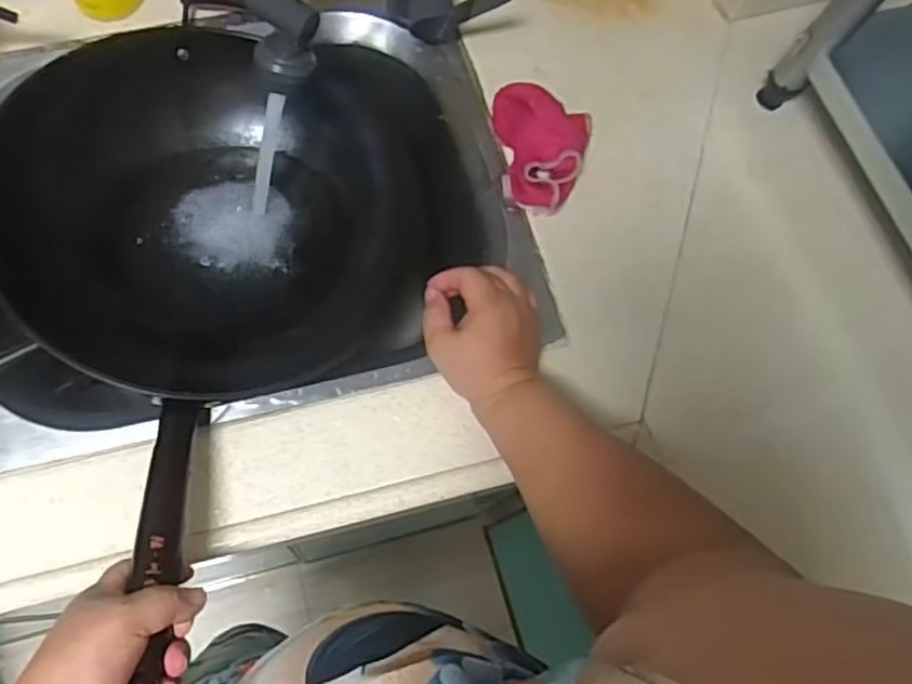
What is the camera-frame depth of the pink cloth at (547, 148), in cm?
63.3
